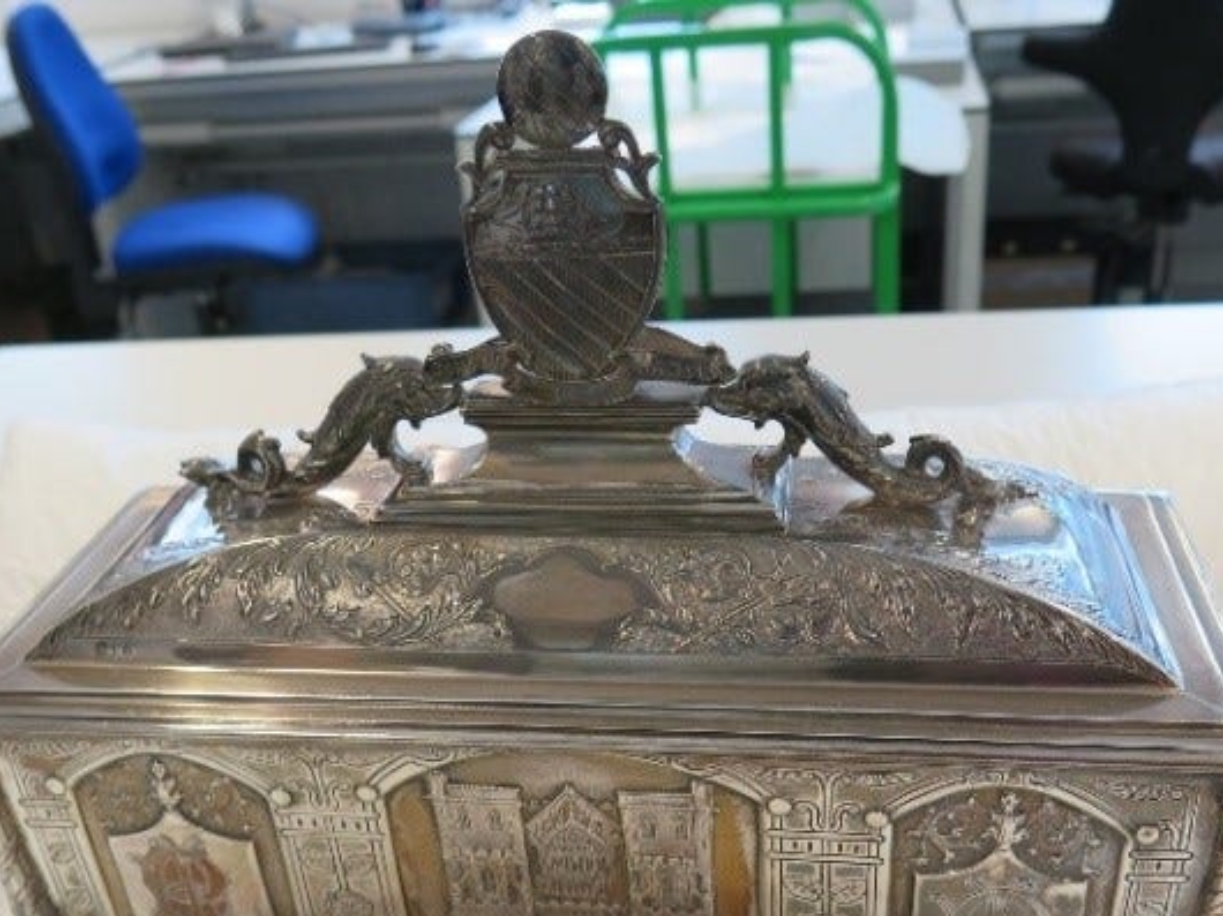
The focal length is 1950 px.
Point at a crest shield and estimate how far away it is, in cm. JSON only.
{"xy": [564, 259], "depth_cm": 39.4}
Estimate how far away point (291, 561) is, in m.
0.421
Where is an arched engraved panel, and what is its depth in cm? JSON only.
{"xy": [584, 882], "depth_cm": 42.6}
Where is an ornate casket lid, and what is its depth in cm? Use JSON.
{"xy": [621, 541], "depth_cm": 41.3}
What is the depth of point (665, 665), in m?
0.402
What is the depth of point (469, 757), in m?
0.409
